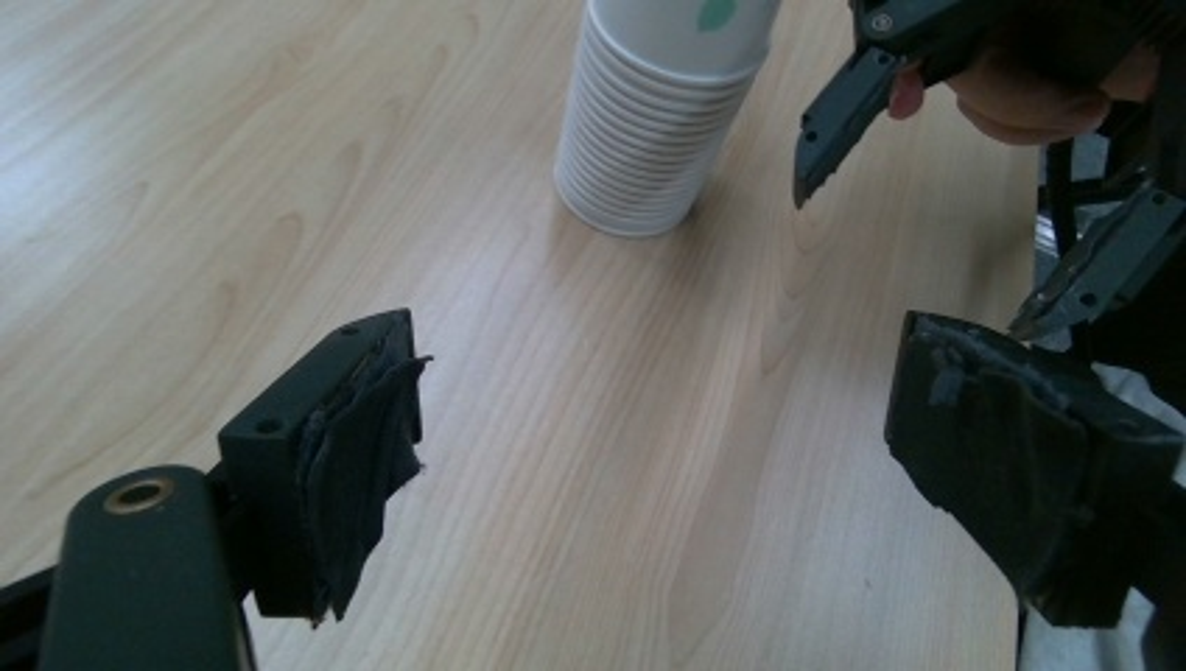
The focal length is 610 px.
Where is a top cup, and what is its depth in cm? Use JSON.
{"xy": [695, 40], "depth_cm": 20.6}
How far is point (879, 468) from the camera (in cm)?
26.3
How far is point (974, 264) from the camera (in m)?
0.330
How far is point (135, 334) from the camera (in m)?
0.234
